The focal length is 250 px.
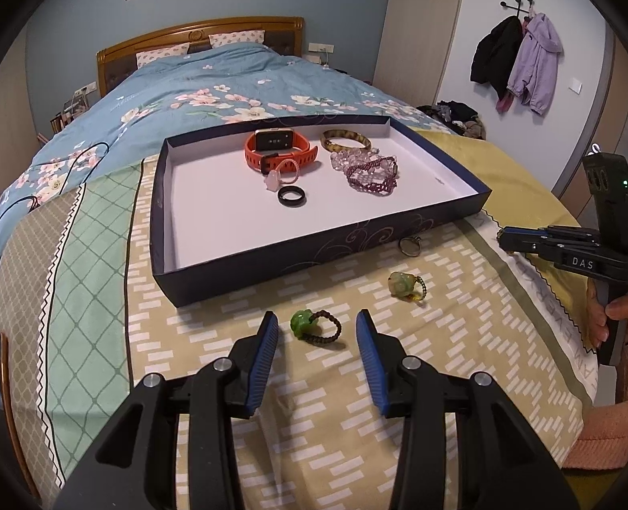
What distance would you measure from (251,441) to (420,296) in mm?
132

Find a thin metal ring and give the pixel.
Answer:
(410,245)

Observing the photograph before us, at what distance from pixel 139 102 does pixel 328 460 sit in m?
0.996

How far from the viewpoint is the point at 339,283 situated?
153mm

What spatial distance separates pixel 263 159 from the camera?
0.206m

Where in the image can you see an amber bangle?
(345,141)

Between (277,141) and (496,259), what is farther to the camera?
(277,141)

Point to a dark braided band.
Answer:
(314,326)

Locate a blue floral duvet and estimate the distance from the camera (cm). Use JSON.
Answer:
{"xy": [193, 96], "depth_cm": 54.5}

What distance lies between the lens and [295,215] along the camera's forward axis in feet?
0.618

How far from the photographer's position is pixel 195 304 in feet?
0.431

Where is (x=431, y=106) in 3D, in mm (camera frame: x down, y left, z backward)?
(-1079, -852, -1404)

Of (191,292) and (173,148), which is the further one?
(173,148)

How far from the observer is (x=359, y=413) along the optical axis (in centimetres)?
10.3

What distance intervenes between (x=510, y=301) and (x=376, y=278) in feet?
0.414

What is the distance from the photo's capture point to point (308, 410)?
0.335 feet

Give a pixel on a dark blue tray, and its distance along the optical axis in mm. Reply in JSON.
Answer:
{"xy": [242, 272], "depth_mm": 131}

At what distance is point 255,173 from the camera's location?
0.219 meters

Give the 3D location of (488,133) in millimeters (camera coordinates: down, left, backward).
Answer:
(-857, -1230, -1258)

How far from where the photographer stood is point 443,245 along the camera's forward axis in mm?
188

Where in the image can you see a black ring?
[291, 196]

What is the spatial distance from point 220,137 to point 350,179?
0.148 metres

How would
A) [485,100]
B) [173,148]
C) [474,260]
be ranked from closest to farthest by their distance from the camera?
[474,260]
[173,148]
[485,100]
